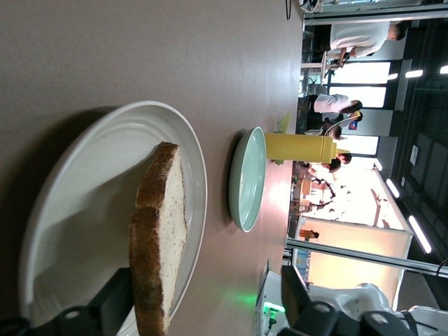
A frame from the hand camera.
- Which way is the plate at (91,211), left or right of the gripper jaws?
- Left.
- Please give the horizontal and the vertical move that line up the jaws with the slice at (157,237).
- 2.4 centimetres to the left; 3.1 centimetres up.
- What distance along the pointing axis separates the jaws from the plate at (91,211)?
- 1.5 centimetres.
